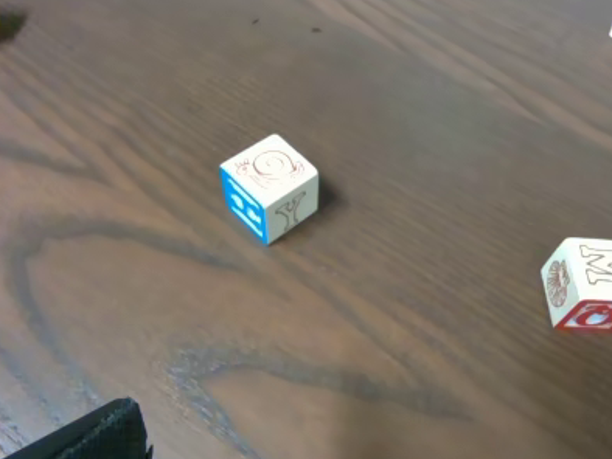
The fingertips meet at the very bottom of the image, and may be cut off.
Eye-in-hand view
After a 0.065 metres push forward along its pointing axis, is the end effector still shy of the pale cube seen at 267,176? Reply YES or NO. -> YES.
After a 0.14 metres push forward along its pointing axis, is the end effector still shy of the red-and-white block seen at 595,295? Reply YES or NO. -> NO.
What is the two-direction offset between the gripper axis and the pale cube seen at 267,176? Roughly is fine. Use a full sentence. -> In the wrist camera view, aligning the jaws with the pale cube seen at 267,176 takes a move of 0.05 metres left and 0.01 metres up.
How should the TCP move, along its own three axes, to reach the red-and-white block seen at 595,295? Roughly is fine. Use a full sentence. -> In the end effector's own frame, reaching the red-and-white block seen at 595,295 takes a move of 0.08 metres right, 0.03 metres down and 0.10 metres forward.
